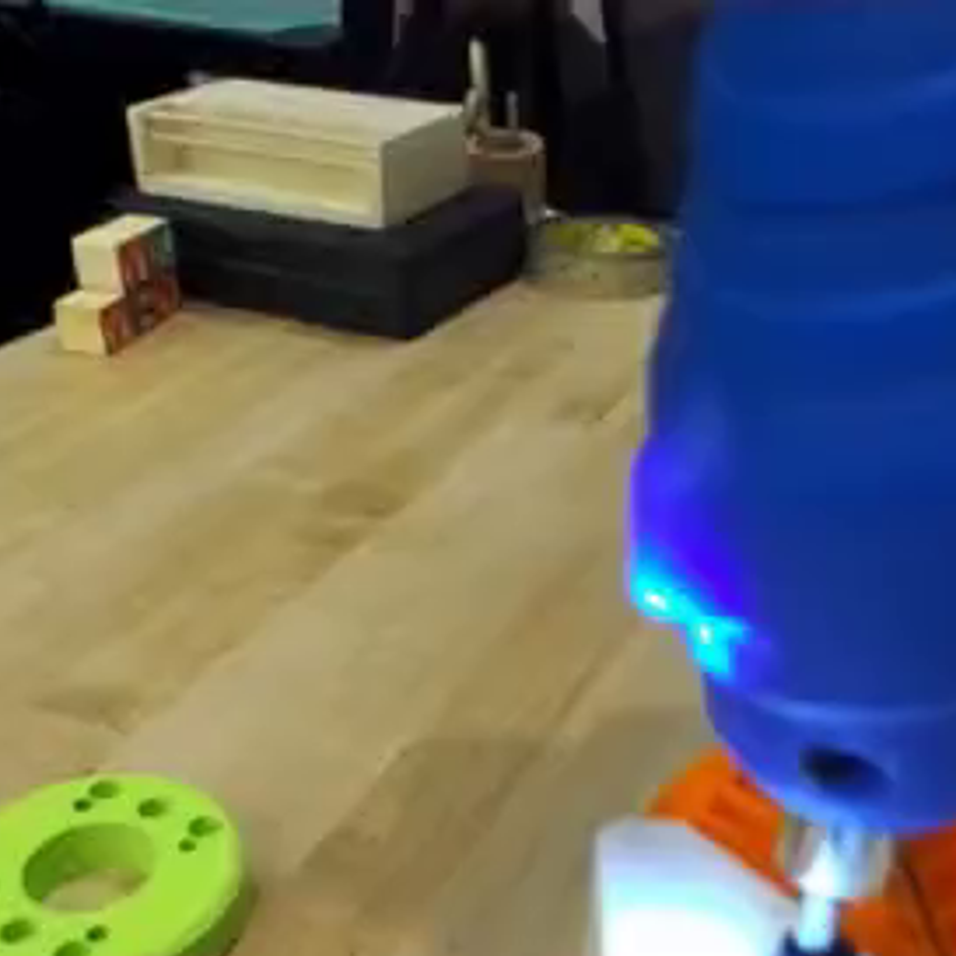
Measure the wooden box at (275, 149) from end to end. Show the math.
Actual size ≈ 21.8 cm
Endpoints: (132, 132), (469, 174)
Size in the image = √((469 − 132)² + (174 − 132)²) = 340 px
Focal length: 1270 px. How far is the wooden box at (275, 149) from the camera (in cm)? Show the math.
Distance = focal length × actual size ÷ size in the image = 1270 × 21.8 ÷ 340 = 81.4 cm
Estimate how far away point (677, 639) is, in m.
0.516
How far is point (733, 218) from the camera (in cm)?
10.2
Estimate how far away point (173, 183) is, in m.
0.824
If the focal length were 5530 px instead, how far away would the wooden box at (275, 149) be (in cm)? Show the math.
Distance = focal length × actual size ÷ size in the image = 5530 × 21.8 ÷ 340 = 354.6 cm
